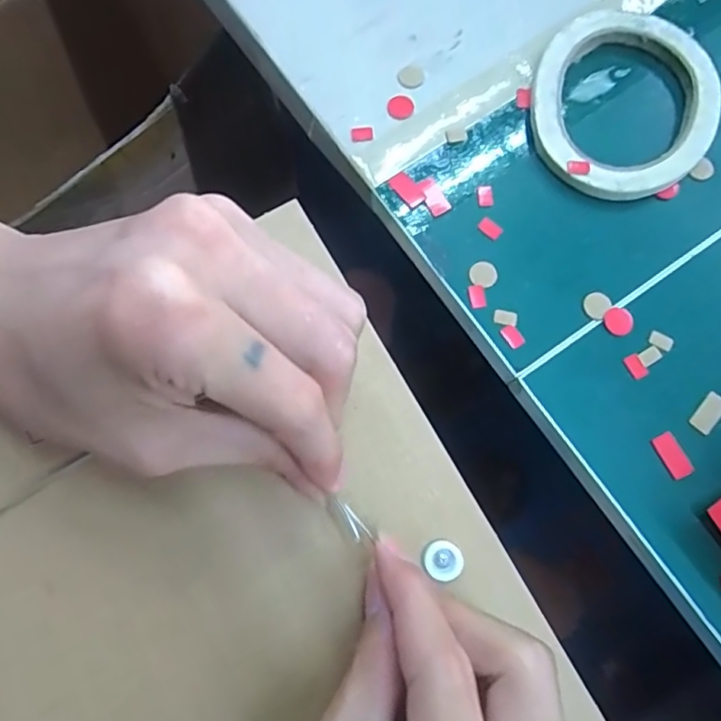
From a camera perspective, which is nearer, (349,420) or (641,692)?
(349,420)

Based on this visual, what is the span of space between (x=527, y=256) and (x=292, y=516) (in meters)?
0.175

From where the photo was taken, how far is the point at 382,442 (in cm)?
20.1

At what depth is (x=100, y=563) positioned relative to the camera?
18.6 centimetres

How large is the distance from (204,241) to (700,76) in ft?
0.985

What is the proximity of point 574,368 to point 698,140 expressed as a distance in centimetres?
13.7

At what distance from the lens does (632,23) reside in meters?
0.306

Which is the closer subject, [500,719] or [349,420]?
[500,719]

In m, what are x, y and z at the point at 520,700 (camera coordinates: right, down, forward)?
(0.041, 0.087, 0.148)

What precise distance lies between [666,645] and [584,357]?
836 millimetres

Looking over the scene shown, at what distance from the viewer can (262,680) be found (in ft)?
0.619

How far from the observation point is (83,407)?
13.7 centimetres

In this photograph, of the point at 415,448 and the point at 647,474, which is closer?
the point at 415,448

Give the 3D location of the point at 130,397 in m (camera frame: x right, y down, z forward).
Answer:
(-0.055, 0.009, 0.137)

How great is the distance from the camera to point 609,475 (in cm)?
26.2

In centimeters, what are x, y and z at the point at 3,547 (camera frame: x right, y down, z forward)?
(-11.7, 6.1, 18.7)

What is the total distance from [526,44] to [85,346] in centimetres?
29.2

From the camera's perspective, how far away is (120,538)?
18.7cm

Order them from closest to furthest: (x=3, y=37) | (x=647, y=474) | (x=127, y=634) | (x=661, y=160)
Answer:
(x=127, y=634) < (x=647, y=474) < (x=661, y=160) < (x=3, y=37)

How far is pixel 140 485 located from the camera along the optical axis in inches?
7.44

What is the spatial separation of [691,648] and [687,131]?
2.769ft

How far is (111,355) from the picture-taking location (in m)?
0.123

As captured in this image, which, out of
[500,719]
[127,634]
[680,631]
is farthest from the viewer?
[680,631]
